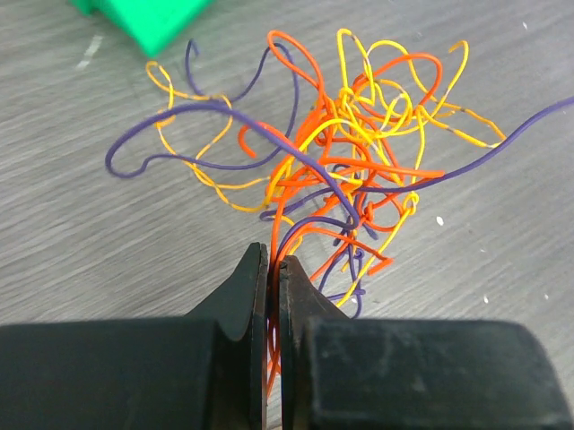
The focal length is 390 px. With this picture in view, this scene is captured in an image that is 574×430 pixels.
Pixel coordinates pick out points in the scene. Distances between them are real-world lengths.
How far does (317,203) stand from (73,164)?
5.43 inches

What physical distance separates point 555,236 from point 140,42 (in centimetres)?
30.0

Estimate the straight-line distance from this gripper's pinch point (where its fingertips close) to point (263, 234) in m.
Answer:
0.08

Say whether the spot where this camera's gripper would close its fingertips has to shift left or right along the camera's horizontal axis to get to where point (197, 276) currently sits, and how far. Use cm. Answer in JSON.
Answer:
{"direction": "left", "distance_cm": 4.6}

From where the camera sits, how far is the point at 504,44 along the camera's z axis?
29.1cm

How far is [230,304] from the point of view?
9.2cm

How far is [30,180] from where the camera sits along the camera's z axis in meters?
0.21

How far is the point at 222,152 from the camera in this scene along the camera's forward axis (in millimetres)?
232

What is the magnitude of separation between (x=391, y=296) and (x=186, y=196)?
141 mm

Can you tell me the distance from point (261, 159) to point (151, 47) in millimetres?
85

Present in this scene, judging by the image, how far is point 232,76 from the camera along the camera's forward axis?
9.43 inches

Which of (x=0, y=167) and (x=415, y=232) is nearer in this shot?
(x=0, y=167)

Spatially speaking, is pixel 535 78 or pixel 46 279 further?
pixel 535 78

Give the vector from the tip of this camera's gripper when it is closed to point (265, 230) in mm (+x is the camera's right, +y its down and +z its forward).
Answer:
(-8, -9, 83)

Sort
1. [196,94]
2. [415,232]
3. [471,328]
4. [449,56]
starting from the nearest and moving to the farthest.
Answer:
1. [471,328]
2. [196,94]
3. [415,232]
4. [449,56]

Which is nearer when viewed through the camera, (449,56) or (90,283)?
(90,283)

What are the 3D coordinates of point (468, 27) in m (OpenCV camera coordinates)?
(0.134, -0.139, 0.285)

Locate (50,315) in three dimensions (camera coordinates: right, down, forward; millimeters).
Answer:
(-124, 53, 201)

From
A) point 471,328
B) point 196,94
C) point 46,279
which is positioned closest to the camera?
point 471,328

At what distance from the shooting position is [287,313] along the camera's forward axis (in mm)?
87

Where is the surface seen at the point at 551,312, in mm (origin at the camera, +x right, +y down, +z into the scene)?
(186, 68, 271)

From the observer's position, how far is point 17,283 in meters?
0.20

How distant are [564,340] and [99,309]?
30.5 cm

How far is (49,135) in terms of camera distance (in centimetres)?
21.2

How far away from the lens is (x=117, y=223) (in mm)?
214

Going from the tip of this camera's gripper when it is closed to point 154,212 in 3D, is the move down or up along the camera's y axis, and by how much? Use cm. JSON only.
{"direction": "up", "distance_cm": 2.0}

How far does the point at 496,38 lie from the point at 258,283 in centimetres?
28.8
